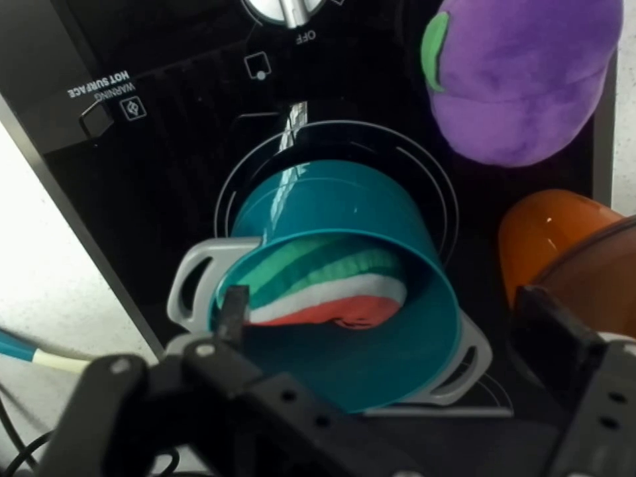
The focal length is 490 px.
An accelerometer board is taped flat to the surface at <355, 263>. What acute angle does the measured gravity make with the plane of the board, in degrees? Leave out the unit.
43
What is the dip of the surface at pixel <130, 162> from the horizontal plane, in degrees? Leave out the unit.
0
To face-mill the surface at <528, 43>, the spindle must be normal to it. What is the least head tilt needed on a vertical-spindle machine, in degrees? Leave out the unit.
14
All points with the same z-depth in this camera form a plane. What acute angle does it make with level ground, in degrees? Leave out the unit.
34
